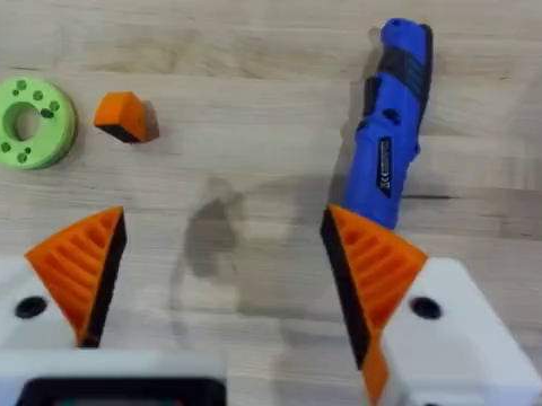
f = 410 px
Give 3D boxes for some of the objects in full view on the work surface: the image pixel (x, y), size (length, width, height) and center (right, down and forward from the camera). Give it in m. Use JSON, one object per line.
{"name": "orange block", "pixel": [121, 115], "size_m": [0.037, 0.023, 0.087], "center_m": [-0.127, -0.074, 0.346]}
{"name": "blue cordless screwdriver", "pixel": [396, 97], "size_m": [0.176, 0.050, 0.045], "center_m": [0.102, -0.070, 0.381]}

